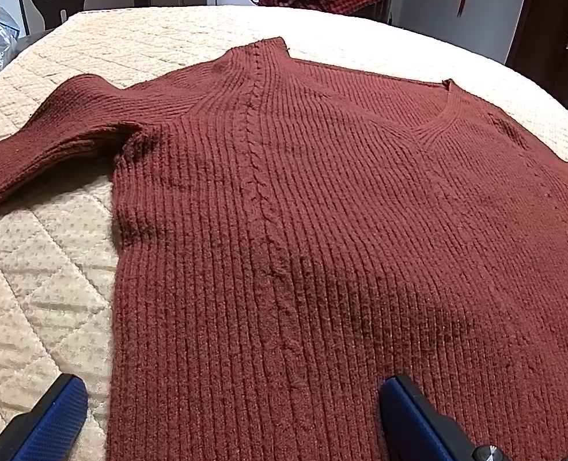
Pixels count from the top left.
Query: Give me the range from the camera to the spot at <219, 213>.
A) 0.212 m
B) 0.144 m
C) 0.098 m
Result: B) 0.144 m
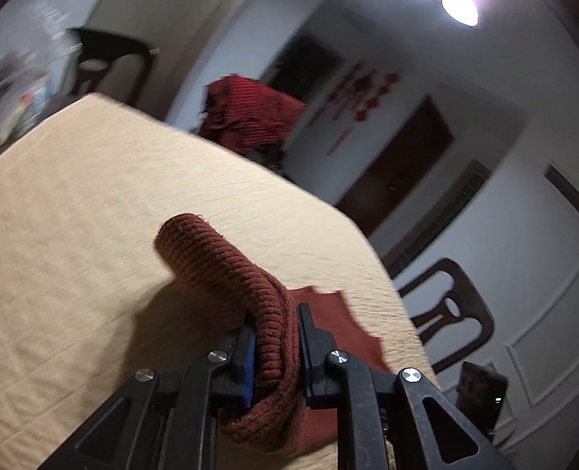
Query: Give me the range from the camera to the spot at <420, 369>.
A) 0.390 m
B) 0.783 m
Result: A) 0.390 m
